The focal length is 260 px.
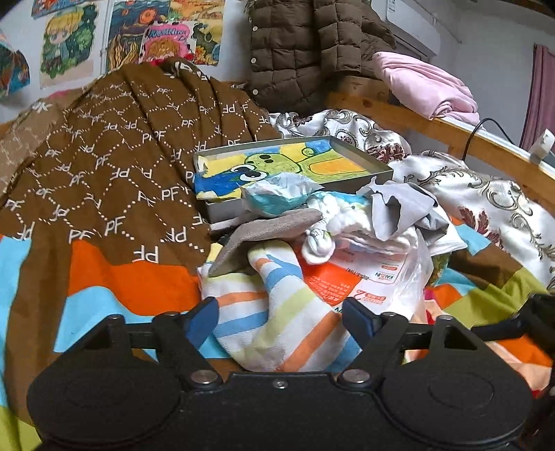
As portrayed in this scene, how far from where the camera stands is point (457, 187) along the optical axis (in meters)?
0.410

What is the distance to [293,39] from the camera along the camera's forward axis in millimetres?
723

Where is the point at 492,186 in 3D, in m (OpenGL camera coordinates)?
(0.402, 0.101, -0.367)

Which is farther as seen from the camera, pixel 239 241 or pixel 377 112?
pixel 377 112

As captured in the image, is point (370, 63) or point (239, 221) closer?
point (239, 221)

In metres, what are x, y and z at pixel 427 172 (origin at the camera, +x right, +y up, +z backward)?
(0.293, 0.134, -0.453)

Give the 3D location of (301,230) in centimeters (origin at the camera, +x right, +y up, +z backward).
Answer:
(1.7, 0.8, -22.9)

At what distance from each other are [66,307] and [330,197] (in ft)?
0.946

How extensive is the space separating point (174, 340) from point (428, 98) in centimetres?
71.7

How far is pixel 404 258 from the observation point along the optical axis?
9.28 inches

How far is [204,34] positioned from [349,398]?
4.329ft

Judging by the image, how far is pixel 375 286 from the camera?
0.230m

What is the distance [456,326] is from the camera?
79 millimetres

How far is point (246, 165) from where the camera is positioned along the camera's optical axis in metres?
0.560

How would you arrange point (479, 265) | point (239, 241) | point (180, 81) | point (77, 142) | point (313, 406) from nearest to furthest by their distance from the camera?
point (313, 406) → point (239, 241) → point (479, 265) → point (77, 142) → point (180, 81)

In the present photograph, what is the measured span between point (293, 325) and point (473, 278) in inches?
11.19

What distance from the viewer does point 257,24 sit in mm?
743

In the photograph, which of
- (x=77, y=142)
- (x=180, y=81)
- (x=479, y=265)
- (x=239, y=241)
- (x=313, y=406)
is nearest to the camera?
(x=313, y=406)

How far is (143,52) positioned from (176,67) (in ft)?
1.262

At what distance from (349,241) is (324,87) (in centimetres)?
77.2

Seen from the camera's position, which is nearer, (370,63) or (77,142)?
(77,142)

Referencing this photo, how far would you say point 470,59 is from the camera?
5.799ft

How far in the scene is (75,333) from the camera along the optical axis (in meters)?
0.151
